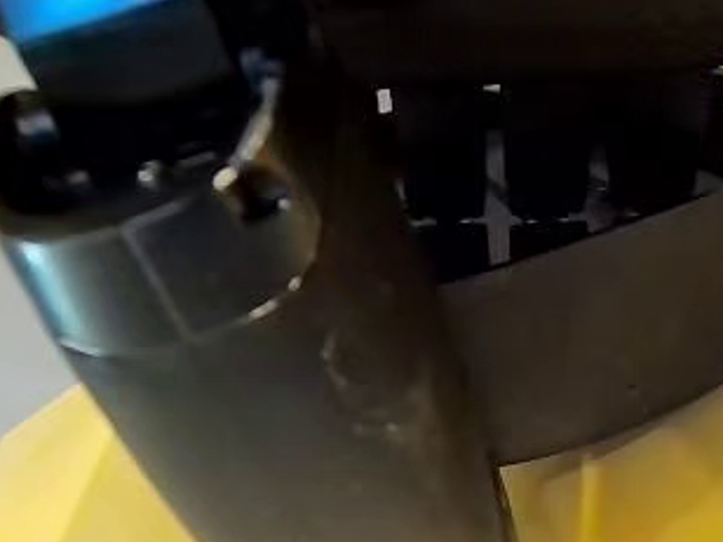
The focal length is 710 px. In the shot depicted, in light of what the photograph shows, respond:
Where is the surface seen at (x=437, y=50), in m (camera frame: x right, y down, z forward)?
(0.008, -0.024, 0.077)

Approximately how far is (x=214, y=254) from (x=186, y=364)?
0.033 ft

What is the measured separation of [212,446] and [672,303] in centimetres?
6.0

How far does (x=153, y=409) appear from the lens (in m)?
0.064

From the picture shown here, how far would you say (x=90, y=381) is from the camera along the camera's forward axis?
2.57 inches

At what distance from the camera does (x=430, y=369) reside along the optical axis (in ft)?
0.225

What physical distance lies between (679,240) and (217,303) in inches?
2.35

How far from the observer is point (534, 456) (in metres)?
0.089

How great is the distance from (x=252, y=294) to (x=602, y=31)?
0.146 ft

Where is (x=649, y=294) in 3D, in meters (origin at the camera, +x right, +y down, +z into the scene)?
(0.037, 0.003, 0.087)

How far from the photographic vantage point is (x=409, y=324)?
66 mm

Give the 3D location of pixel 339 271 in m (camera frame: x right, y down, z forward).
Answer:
(-0.002, 0.000, 0.061)

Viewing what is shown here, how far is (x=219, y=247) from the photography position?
0.057 meters

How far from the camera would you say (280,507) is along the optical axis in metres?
0.067

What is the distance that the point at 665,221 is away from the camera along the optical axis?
8.6 cm

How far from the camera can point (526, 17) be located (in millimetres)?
70

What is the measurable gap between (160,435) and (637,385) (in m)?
0.059
